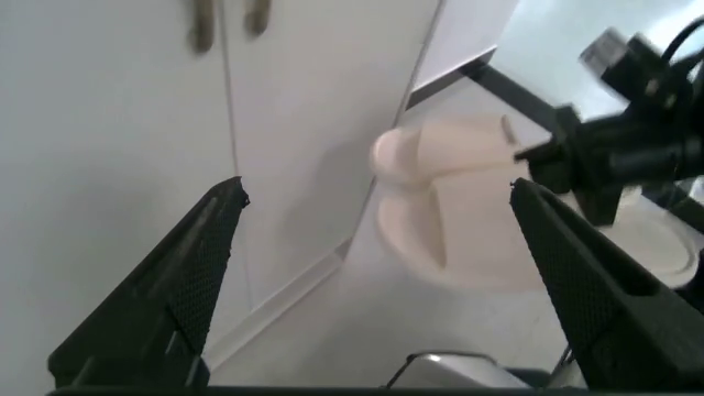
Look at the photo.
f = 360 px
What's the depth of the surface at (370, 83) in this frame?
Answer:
Its depth is about 43.7 centimeters.
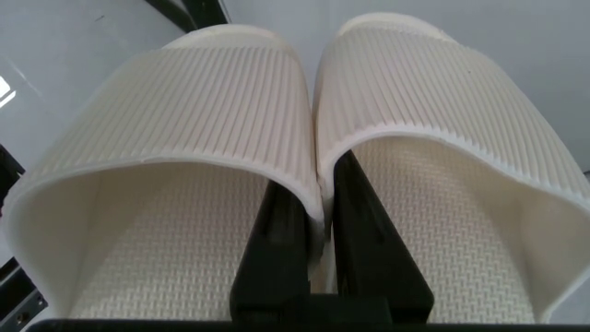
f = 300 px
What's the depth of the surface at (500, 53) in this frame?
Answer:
Its depth is about 37.8 centimeters.
